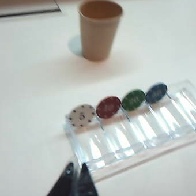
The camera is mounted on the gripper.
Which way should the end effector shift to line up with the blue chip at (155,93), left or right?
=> The blue chip at (155,93)? right.
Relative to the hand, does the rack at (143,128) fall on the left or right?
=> I'd say right.
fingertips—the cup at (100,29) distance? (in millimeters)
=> 331 millimeters, roughly.
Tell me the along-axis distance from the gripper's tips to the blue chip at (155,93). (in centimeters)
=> Roughly 26.0 centimeters ahead of the tips.
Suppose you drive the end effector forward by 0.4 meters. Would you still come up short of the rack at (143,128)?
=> no
